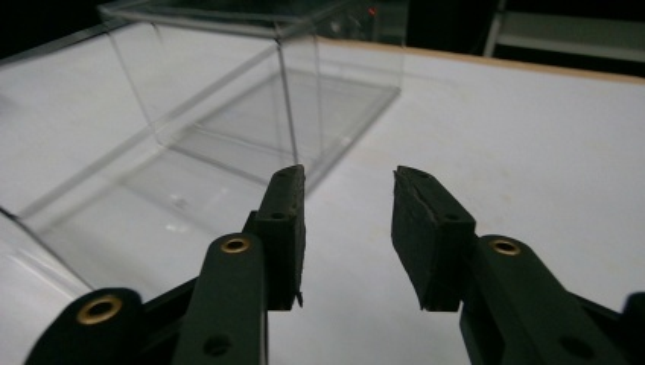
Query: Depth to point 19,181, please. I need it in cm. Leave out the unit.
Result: 28.0
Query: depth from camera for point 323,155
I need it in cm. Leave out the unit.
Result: 27.4
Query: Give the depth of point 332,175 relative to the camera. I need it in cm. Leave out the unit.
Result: 25.7
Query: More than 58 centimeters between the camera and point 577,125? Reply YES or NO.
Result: NO
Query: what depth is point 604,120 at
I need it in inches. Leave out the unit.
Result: 11.5
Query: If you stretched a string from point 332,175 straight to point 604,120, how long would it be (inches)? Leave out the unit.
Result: 9.9
